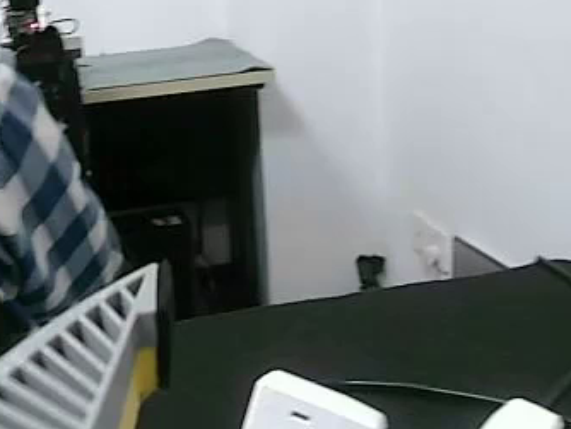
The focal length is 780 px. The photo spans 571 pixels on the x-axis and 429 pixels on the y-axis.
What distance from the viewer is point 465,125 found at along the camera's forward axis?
1.197 m

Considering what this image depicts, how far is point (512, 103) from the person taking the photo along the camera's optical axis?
3.506 ft

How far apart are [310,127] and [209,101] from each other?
0.199m

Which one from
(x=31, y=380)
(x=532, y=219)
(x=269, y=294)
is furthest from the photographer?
(x=269, y=294)

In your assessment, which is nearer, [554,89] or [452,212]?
[554,89]

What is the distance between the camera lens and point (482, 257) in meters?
1.207

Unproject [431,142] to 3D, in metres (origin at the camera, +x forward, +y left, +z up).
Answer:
(1.314, -0.241, 0.120)

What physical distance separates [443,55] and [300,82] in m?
0.314

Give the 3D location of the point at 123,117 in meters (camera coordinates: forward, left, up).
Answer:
(1.409, 0.298, 0.179)

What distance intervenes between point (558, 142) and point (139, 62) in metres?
0.708

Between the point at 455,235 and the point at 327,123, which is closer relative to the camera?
the point at 455,235

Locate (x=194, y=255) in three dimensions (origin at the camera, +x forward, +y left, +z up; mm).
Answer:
(1489, 175, -79)

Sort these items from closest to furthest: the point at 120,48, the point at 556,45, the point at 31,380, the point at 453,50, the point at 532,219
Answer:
1. the point at 31,380
2. the point at 556,45
3. the point at 532,219
4. the point at 453,50
5. the point at 120,48

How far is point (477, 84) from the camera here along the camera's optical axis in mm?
1144

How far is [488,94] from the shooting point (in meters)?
1.123

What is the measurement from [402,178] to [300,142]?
0.202 metres

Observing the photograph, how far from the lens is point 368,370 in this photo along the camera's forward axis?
0.392m

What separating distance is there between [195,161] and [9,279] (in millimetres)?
987

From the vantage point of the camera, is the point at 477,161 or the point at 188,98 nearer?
the point at 477,161

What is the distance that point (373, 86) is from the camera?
1.460 m

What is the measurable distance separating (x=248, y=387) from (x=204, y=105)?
111.2cm

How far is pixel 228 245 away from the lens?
154.6 centimetres

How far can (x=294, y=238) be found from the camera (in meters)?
1.551
